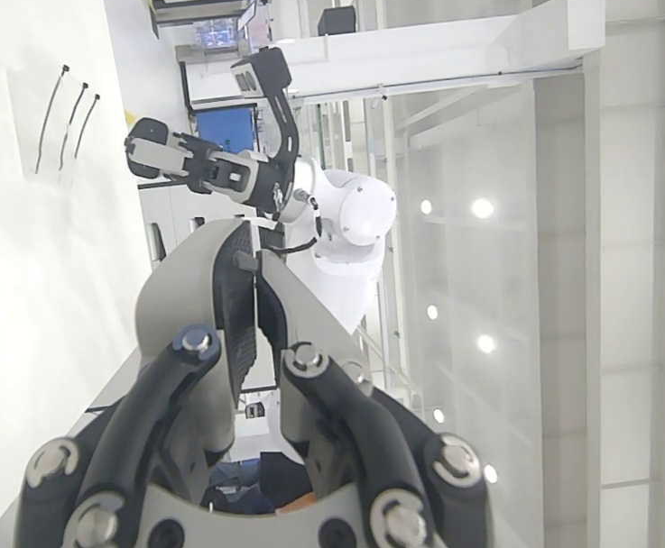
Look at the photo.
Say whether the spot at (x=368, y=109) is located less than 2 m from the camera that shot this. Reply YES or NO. NO
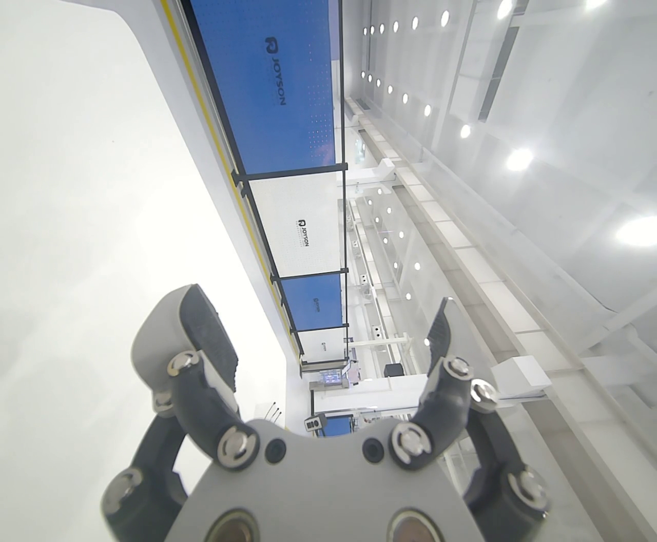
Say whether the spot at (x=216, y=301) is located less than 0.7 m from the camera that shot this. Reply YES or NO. YES
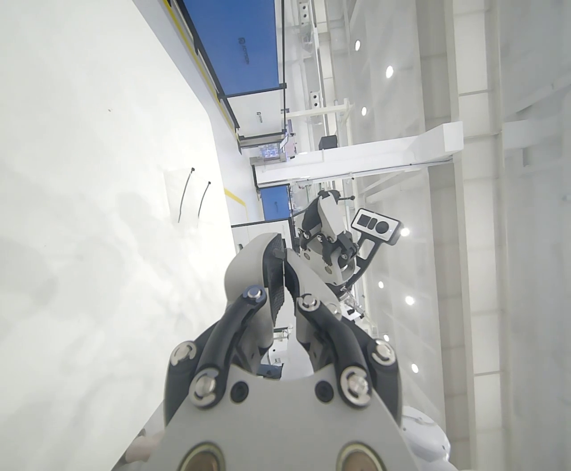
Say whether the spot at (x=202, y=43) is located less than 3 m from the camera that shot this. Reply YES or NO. YES
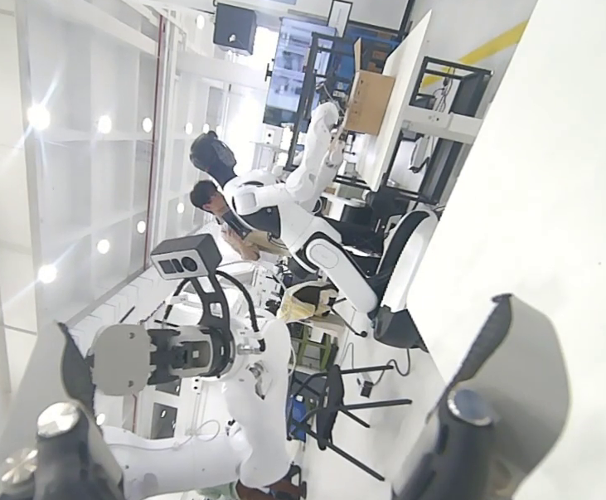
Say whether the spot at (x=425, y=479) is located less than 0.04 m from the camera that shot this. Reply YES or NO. NO
